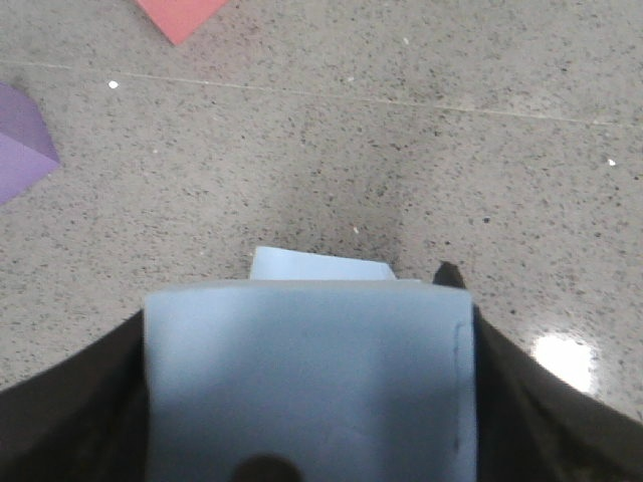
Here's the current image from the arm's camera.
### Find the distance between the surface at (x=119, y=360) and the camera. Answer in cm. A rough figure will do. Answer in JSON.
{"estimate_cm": 8}

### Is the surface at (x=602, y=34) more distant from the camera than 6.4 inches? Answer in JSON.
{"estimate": true}

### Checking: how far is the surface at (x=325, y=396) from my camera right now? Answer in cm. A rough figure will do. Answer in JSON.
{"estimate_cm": 9}

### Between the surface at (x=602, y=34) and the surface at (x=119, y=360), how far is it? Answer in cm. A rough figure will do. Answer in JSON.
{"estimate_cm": 30}

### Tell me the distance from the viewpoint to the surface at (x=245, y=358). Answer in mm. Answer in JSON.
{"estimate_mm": 86}

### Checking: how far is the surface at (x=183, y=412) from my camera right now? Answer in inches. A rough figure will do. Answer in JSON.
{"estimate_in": 3}

